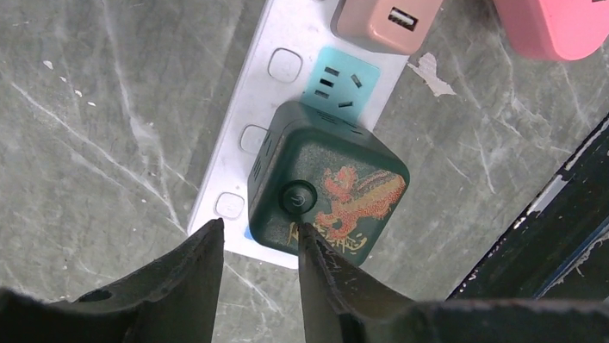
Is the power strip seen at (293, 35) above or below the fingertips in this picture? above
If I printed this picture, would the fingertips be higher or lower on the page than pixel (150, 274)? higher
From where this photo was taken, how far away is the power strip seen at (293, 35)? 18.3 centimeters
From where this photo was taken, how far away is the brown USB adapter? 13.9 centimeters
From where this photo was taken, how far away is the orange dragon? 15.6 centimeters
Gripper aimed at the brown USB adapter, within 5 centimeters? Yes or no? no
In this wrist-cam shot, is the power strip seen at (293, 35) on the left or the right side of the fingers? right
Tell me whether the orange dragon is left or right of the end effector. right
